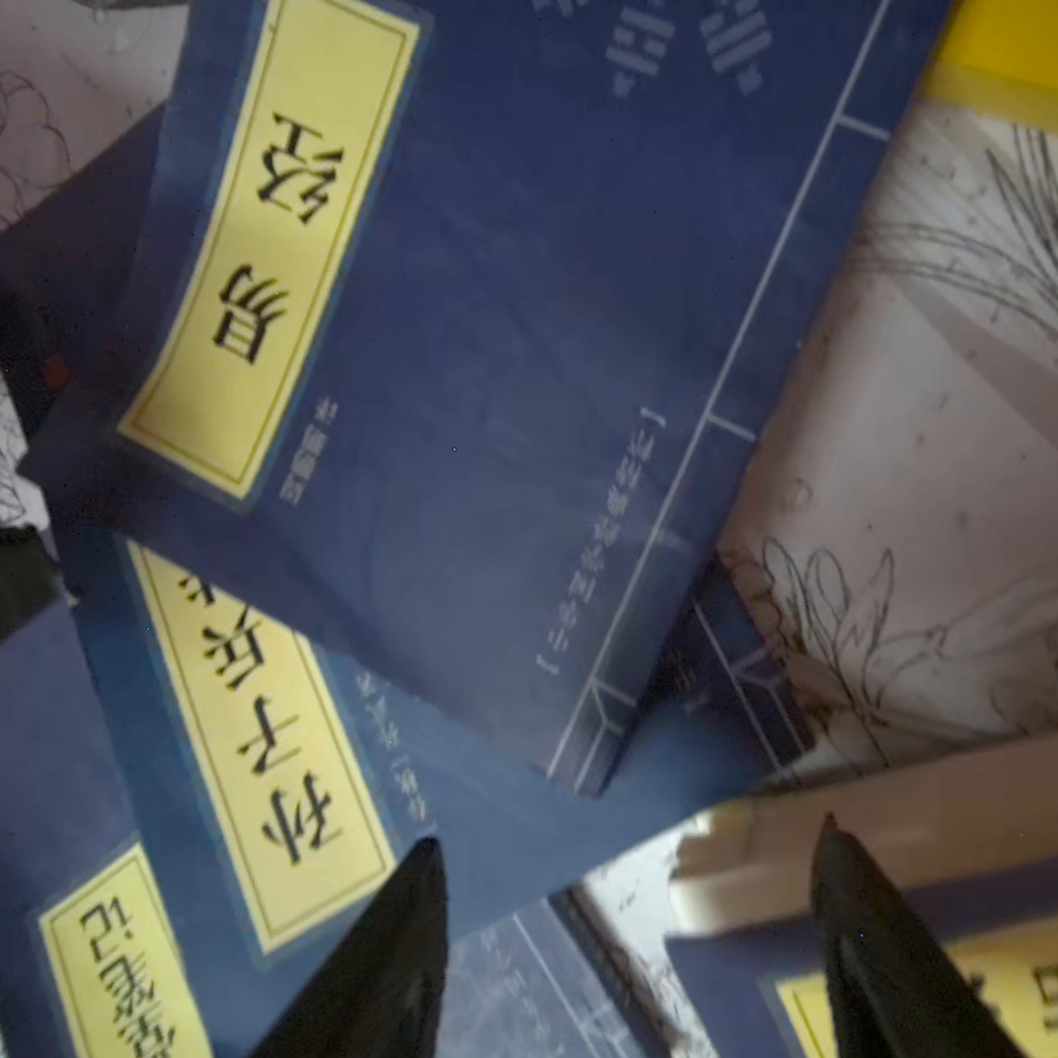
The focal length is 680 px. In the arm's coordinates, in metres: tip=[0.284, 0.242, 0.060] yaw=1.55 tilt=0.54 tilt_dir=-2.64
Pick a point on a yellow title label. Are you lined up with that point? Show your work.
Yellow title label: pixel (333, 50)
Spot straight below the gripper: (693, 770)
Offset right in the image ≈ -0.069 m
Offset up in the image ≈ 0.130 m
Image right, in the arm's axes = (cos(yaw), sin(yaw)) = (cos(1.55), sin(1.55)) = (0.021, 1.000)
Image up, in the arm's axes = (-sin(yaw), cos(yaw)) = (-1.000, 0.021)
Move = offset right * image right + offset up * image up = -0.069 * (0.021, 1.000) + 0.130 * (-1.000, 0.021) = (-0.131, -0.066) m
Target = tip + move = (0.284, 0.242) + (-0.131, -0.066) = (0.153, 0.176) m
Length of the move = sqrt((-0.131)^2 + (-0.066)^2) = 0.147 m
Lined up (within 0.02 m)? 0.147 >= 0.02, so no
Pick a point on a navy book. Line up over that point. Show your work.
Navy book: pixel (529, 126)
Spot straight below the gripper: (693, 770)
Offset right in the image ≈ -0.028 m
Offset up in the image ≈ 0.112 m
Image right, in the arm's axes = (cos(yaw), sin(yaw)) = (cos(1.55), sin(1.55)) = (0.021, 1.000)
Image up, in the arm's axes = (-sin(yaw), cos(yaw)) = (-1.000, 0.021)
Move = offset right * image right + offset up * image up = -0.028 * (0.021, 1.000) + 0.112 * (-1.000, 0.021) = (-0.113, -0.026) m
Target = tip + move = (0.284, 0.242) + (-0.113, -0.026) = (0.171, 0.216) m
Length of the move = sqrt((-0.113)^2 + (-0.026)^2) = 0.116 m
Lined up already (within 0.02 m)? 0.116 >= 0.02, so no
